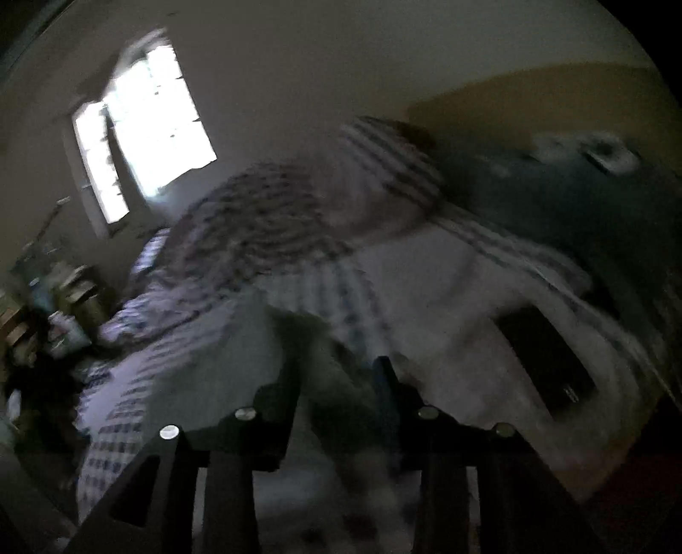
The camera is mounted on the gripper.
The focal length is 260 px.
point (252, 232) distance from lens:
88.5 centimetres
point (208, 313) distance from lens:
72.6 centimetres
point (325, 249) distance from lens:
77.5 centimetres
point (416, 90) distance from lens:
101.6 centimetres
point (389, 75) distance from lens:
104.8 centimetres
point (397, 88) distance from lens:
108.8 centimetres
